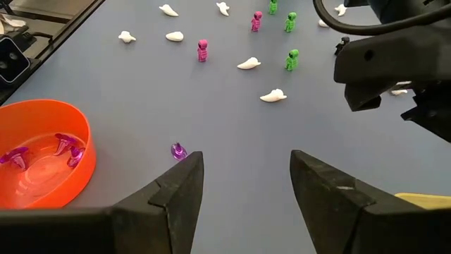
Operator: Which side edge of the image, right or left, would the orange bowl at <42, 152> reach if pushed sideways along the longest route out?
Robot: right
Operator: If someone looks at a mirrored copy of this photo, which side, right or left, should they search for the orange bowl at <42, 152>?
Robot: right
